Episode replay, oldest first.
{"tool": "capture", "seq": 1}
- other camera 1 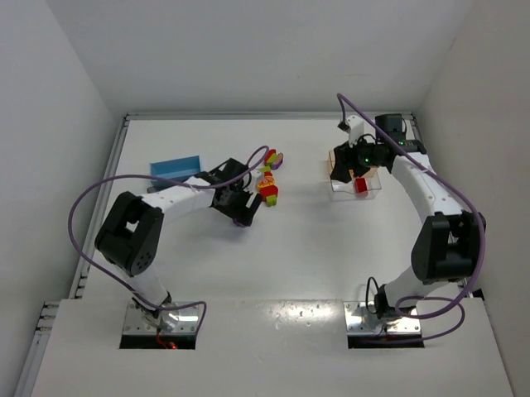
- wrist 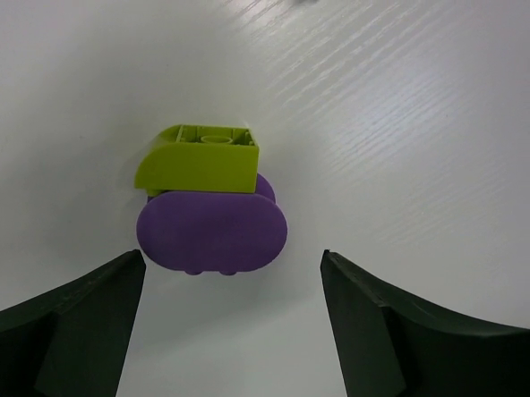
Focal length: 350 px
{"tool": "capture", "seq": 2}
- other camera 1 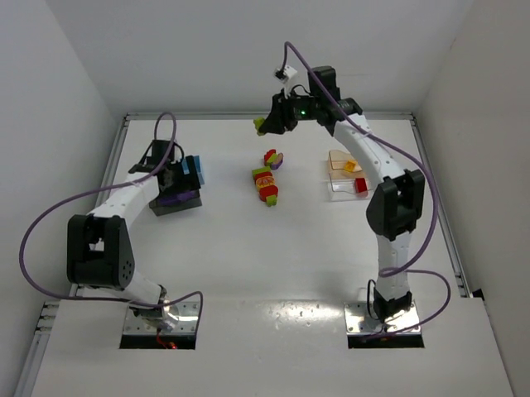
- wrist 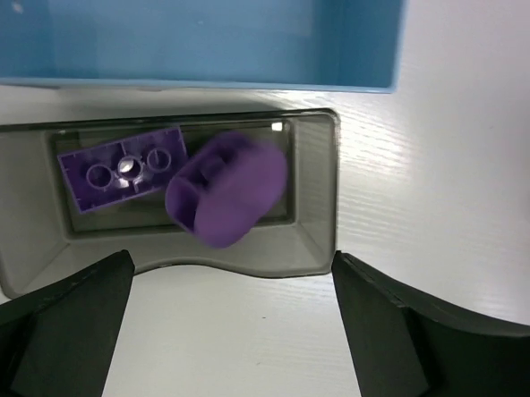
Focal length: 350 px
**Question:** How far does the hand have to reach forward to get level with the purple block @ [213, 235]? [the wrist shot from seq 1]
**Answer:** 0.7 cm

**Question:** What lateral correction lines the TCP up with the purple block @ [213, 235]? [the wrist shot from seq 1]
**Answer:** left: 0.7 cm

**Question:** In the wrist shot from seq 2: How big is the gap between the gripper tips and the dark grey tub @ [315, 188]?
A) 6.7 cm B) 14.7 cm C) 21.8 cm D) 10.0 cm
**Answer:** D) 10.0 cm

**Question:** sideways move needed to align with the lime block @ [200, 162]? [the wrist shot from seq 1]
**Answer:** left: 1.1 cm

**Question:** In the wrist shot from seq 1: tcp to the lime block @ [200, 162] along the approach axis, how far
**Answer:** 2.0 cm

